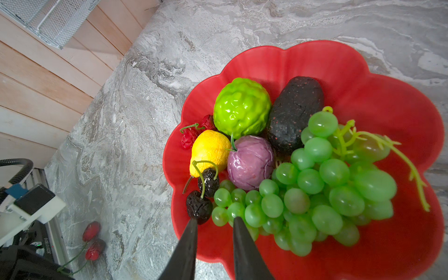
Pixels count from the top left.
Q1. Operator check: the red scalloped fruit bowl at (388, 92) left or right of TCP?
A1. right

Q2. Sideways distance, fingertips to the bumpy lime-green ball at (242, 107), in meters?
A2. right by 0.032 m

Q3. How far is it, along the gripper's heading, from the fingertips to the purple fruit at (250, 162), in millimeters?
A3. 66 mm

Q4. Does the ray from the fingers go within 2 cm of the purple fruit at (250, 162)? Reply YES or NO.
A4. NO

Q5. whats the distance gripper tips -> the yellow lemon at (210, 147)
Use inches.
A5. 3.9 in

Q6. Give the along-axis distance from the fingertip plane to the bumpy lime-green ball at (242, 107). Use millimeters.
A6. 99 mm

